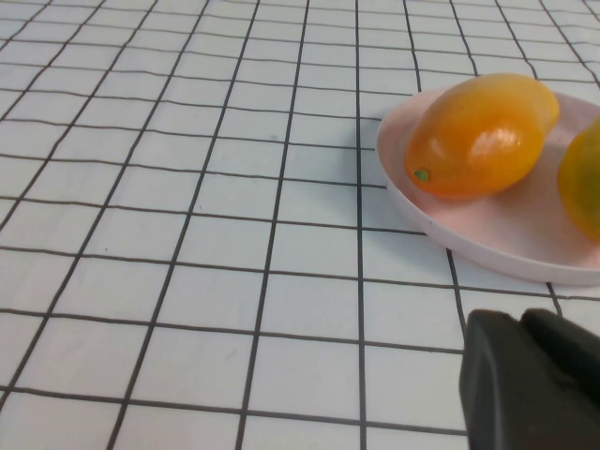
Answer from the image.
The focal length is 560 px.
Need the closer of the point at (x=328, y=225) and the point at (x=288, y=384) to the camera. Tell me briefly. Looks like the point at (x=288, y=384).
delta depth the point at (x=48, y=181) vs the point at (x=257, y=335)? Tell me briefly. Roughly 0.080 m farther from the camera.
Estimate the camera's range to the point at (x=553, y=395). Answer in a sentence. Its depth is about 0.079 m.
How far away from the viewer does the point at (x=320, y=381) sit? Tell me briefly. Roughly 0.245 m.
